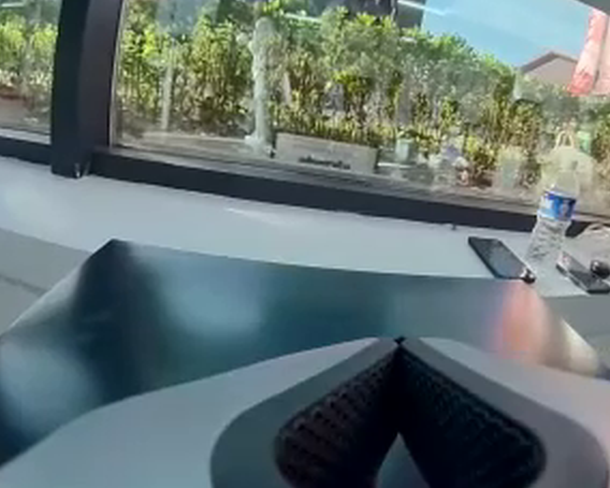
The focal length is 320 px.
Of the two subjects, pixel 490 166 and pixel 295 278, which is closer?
pixel 295 278

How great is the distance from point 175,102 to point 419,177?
2.042ft

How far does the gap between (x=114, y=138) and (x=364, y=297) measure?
2.523 ft

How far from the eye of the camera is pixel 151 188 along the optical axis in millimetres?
699

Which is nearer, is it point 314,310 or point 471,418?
point 471,418

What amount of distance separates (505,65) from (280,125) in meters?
0.58

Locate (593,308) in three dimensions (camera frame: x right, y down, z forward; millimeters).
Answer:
(535, 152, 470)

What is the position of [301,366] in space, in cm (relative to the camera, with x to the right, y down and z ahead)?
(-0.2, 3.6, 9.7)

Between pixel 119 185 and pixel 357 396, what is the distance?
74.3 cm

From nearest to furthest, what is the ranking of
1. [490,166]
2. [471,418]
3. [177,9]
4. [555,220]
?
[471,418] < [555,220] < [177,9] < [490,166]

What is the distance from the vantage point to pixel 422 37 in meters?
0.61

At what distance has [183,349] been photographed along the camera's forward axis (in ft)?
0.69

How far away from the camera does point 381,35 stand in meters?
0.62

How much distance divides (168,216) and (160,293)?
38.0 cm

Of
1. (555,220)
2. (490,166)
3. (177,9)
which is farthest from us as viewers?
(490,166)

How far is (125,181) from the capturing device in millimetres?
709

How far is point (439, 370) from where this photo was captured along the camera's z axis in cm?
8.6

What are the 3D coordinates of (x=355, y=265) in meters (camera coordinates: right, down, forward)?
(0.079, 0.035, 0.520)

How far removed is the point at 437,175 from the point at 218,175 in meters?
0.52

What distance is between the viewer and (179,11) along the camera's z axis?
633mm

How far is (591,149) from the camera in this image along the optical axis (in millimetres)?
692

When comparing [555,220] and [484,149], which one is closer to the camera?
[555,220]

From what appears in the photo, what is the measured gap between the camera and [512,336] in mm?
229
